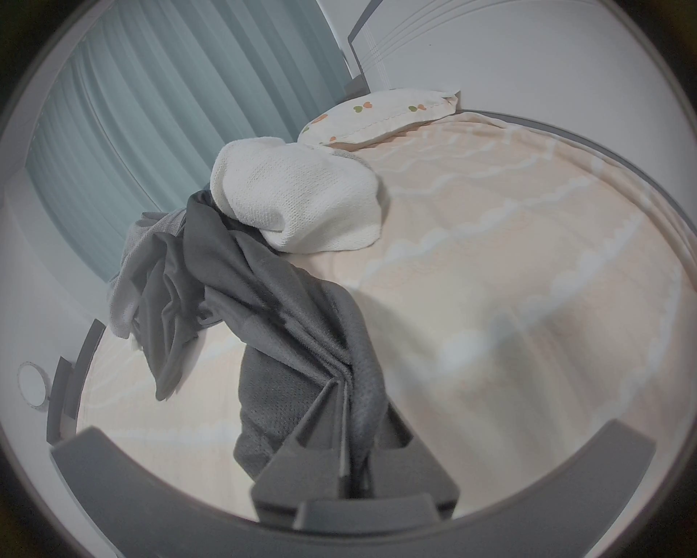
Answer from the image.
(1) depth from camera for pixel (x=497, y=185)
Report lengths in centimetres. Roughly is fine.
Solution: 15 cm
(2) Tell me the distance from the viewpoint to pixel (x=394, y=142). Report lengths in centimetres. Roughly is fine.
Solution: 34 cm
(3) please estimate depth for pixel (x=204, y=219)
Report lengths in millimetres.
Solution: 132 mm
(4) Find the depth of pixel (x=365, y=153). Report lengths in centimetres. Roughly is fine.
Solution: 34 cm
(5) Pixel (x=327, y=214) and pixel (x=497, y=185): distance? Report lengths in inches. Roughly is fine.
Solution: 7 in
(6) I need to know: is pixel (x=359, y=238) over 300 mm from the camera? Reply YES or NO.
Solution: NO
